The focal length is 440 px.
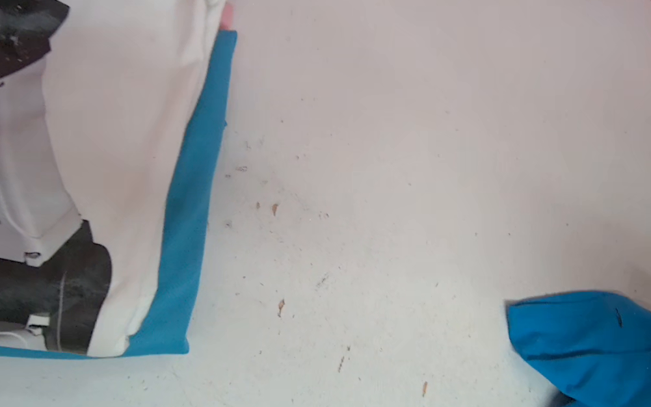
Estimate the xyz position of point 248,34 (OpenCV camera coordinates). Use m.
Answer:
(-0.060, -0.120, 0.327)

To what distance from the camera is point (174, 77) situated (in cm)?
24.1

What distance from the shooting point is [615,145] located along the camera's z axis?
0.472 metres

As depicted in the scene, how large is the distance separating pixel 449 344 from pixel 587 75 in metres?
0.320

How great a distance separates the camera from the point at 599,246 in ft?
1.410

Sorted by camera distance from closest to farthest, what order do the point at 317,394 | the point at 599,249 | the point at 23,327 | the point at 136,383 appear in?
1. the point at 23,327
2. the point at 136,383
3. the point at 317,394
4. the point at 599,249

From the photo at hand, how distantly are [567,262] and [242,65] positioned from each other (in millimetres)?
325

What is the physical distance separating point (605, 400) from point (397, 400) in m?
0.165

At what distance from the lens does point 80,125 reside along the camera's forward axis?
212mm

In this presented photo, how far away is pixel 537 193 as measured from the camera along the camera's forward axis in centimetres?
41.2

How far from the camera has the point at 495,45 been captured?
0.433 m

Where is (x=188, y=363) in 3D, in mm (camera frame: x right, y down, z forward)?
(-85, 92, 262)

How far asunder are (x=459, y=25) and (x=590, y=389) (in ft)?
1.012

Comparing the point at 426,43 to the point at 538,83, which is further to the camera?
the point at 538,83

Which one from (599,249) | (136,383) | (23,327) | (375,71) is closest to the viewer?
(23,327)

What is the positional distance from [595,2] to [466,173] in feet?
0.958

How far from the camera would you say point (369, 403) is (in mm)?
304

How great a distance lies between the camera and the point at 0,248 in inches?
7.36

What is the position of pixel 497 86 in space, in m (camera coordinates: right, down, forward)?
(0.159, -0.102, 0.422)

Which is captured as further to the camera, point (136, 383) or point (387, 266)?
point (387, 266)

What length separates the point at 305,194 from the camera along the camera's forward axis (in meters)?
0.318

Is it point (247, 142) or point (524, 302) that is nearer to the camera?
point (247, 142)

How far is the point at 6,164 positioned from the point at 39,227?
0.032m
